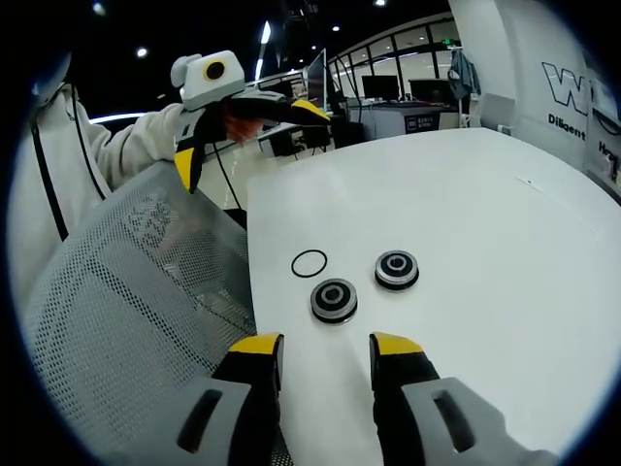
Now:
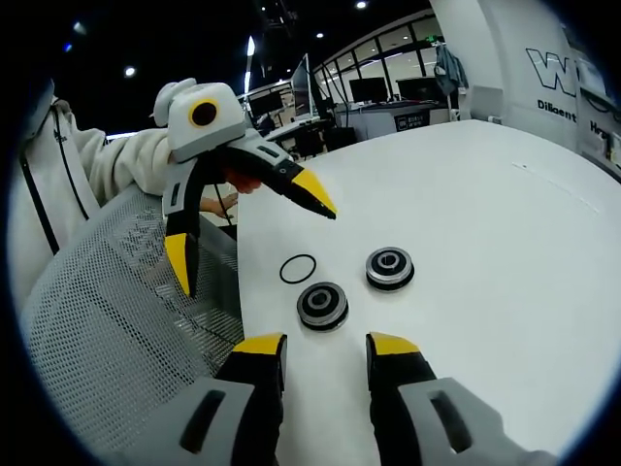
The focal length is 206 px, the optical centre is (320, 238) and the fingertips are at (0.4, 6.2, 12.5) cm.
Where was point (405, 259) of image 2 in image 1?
[411, 263]
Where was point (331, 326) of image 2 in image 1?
[341, 320]
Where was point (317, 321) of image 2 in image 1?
[329, 315]
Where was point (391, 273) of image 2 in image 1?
[398, 274]
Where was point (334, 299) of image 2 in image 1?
[346, 295]
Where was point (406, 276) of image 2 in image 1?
[411, 278]
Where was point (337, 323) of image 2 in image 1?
[346, 318]
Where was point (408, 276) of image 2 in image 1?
[413, 278]
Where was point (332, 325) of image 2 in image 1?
[342, 319]
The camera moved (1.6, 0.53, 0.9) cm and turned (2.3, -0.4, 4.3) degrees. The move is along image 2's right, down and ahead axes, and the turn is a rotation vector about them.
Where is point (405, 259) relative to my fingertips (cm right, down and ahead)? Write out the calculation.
Same point in image 1: (411, 263)
Lens distortion: too large to triangulate
Estimated depth ≈ 17.1 cm
Right of the camera ≈ 7.5 cm
Down from the camera ≈ 1.8 cm
Offset = (right, down, depth) - fingertips = (7.5, 1.8, 17.1) - (0.4, 6.2, 12.5) = (7.1, -4.4, 4.6) cm
If I closed now, would that point be between the fingertips? no
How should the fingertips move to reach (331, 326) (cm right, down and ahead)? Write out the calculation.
Same point in image 1: (341, 320)
Lens distortion: too large to triangulate
Estimated depth ≈ 15.2 cm
Right of the camera ≈ 0.9 cm
Down from the camera ≈ 6.9 cm
Offset = (right, down, depth) - fingertips = (0.9, 6.9, 15.2) - (0.4, 6.2, 12.5) = (0.5, 0.7, 2.7) cm
If I closed now, would that point be between the fingertips? no
